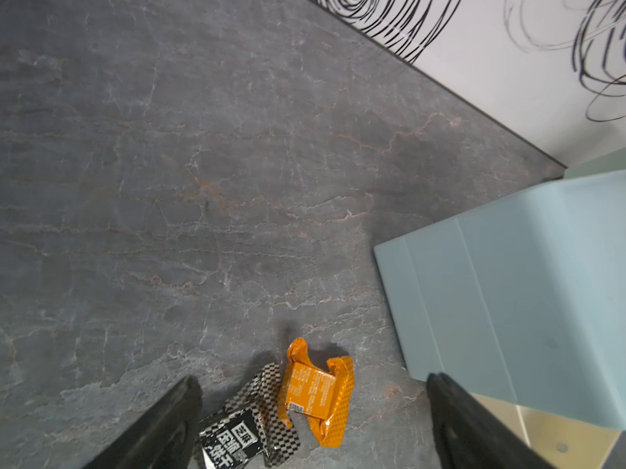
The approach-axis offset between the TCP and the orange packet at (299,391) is 2.8 inches.
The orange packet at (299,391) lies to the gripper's left.
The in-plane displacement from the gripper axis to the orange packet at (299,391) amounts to 0.5 inches to the left and 4.3 inches down.
